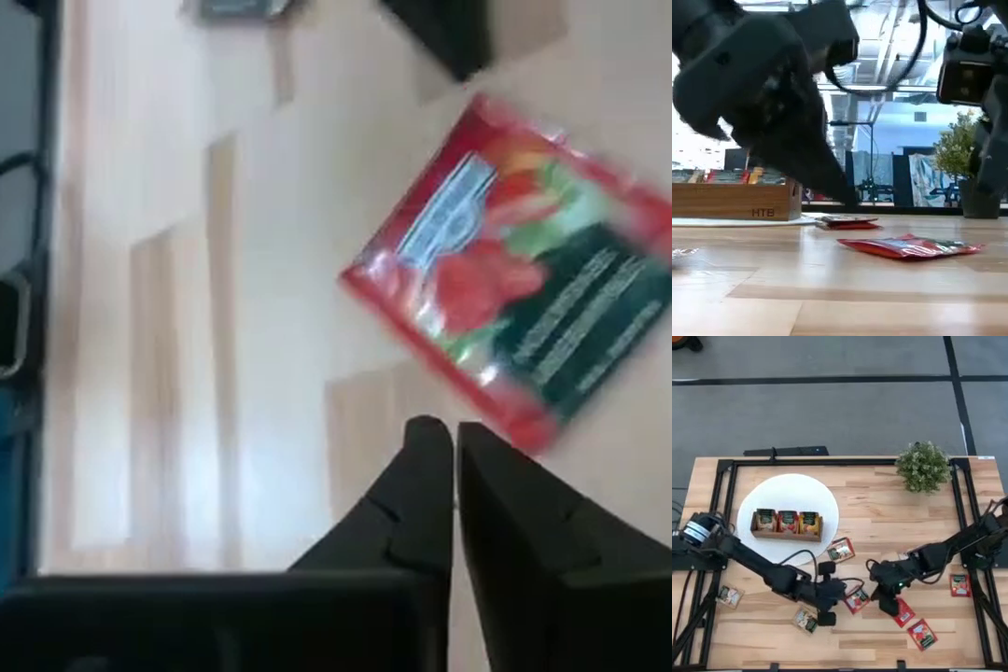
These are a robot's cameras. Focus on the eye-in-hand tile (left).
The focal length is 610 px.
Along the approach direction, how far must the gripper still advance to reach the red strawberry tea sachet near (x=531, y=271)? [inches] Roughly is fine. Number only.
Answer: 2
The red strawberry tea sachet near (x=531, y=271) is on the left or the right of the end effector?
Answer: right
